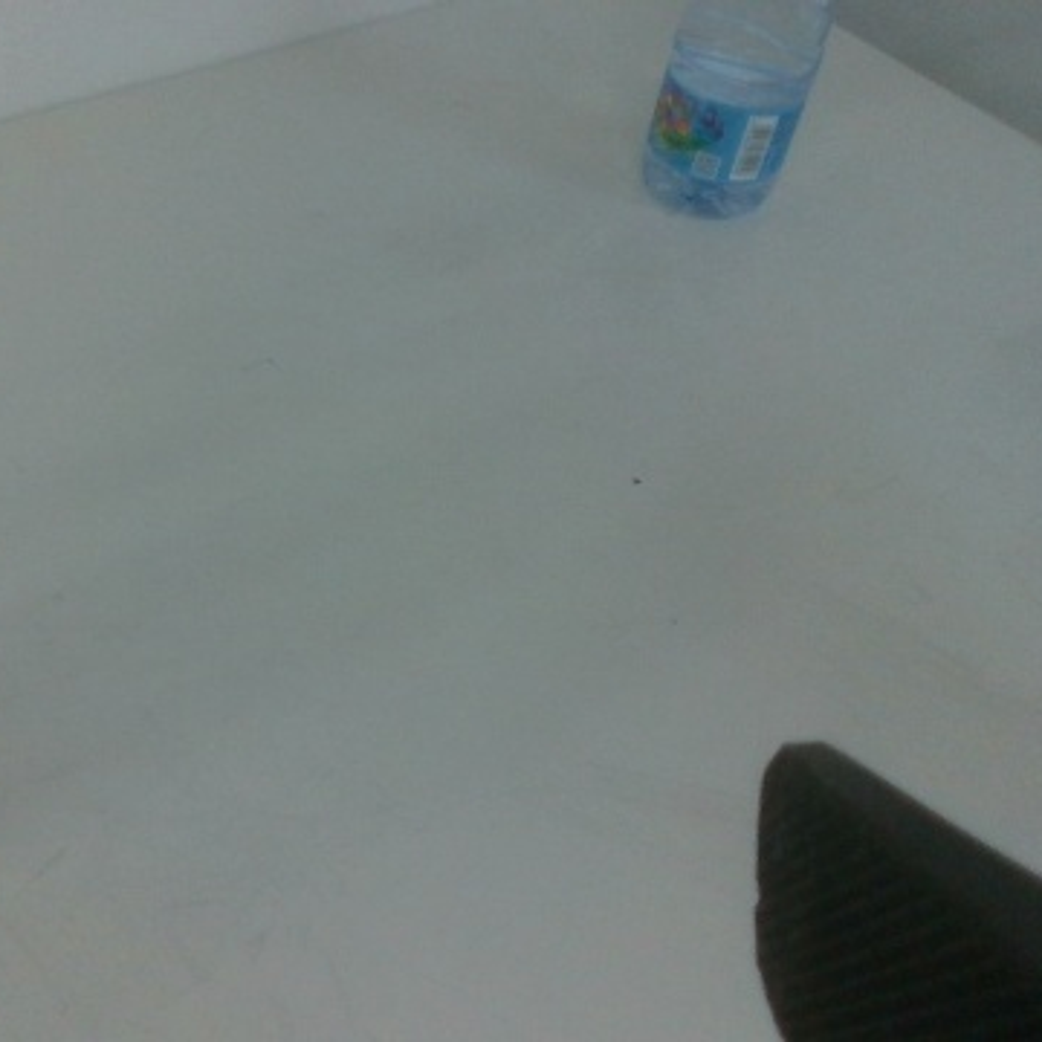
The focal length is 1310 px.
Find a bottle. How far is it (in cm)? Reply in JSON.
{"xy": [736, 105], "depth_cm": 56.8}
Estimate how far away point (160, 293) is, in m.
0.607
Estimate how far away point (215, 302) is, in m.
0.604
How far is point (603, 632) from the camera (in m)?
0.470
